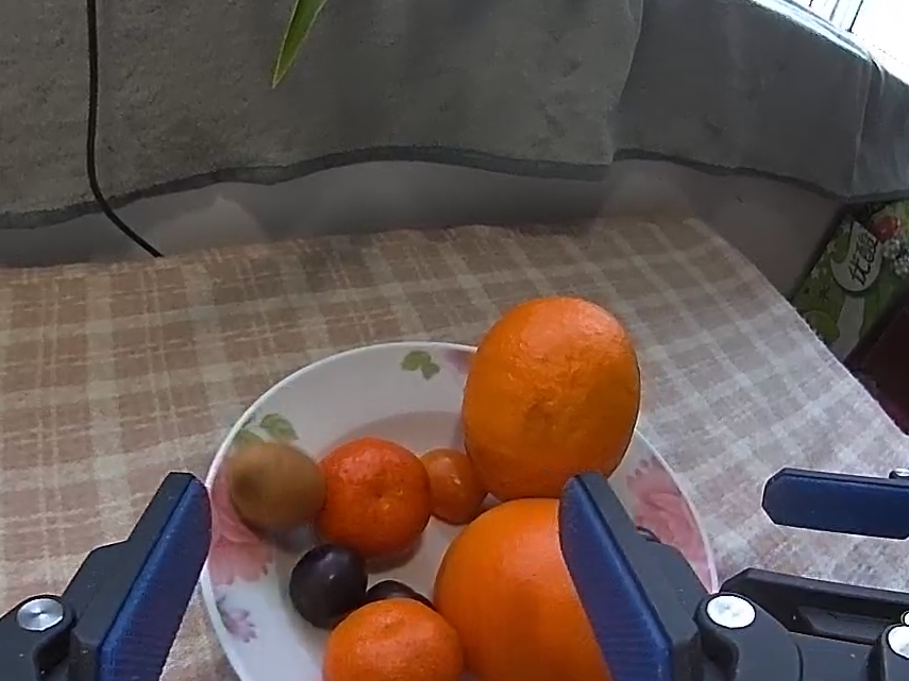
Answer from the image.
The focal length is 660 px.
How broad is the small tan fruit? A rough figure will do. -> Approximately 3 cm.
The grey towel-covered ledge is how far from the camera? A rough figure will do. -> I'd estimate 34 cm.
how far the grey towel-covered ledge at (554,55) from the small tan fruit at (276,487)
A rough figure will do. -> Somewhere around 28 cm.
